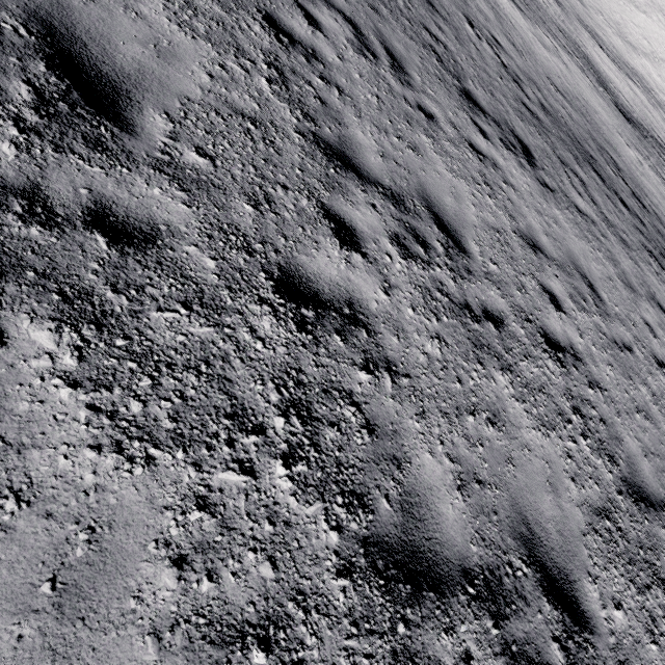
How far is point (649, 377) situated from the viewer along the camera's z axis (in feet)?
20.7

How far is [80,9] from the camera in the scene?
9.20 feet

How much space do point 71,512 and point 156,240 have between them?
5.51 feet

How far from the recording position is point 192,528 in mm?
1775

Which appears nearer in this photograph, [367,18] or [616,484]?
[616,484]

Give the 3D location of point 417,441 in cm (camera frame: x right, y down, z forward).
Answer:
(72, 93, 285)

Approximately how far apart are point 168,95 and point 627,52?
2989 inches

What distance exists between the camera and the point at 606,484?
13.4ft

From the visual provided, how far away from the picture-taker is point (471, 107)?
742 cm

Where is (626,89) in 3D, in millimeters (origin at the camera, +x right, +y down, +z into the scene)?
(30374, -25106, 34406)

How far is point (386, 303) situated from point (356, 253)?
2.00 feet

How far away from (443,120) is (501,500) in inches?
253

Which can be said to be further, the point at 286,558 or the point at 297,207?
the point at 297,207

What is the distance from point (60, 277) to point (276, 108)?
2977 millimetres

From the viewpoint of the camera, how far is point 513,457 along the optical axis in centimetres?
342

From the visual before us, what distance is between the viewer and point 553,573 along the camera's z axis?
3.05 meters

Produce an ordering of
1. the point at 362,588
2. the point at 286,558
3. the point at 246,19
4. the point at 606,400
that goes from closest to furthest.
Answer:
the point at 286,558, the point at 362,588, the point at 246,19, the point at 606,400

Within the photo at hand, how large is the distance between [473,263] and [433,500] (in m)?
3.24

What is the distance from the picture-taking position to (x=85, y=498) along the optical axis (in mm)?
1602

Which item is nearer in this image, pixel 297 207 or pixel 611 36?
pixel 297 207

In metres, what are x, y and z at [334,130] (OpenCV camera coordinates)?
(0.02, -2.53, 4.16)

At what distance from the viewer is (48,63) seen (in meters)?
2.44

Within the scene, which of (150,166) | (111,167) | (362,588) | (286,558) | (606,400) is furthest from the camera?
(606,400)
